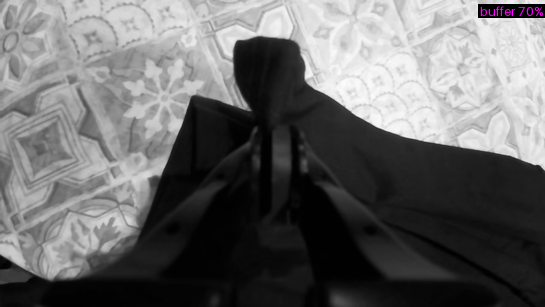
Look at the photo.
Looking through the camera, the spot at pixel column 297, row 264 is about 18.5 cm away.
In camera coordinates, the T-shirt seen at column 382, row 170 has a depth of 20.4 cm.
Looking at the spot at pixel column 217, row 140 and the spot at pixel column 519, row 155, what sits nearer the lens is the spot at pixel column 217, row 140.
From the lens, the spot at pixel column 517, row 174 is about 22.8 cm away.
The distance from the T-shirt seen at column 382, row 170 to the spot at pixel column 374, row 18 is 14.2 cm.
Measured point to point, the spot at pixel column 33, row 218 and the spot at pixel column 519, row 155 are 44.2 cm apart.
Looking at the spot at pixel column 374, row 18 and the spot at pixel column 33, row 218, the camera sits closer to the spot at pixel column 33, row 218.
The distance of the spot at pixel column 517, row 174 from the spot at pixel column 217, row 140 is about 29.2 cm.
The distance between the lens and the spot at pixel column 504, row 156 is 23.0 cm.
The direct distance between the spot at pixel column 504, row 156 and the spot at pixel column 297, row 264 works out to 23.4 cm.
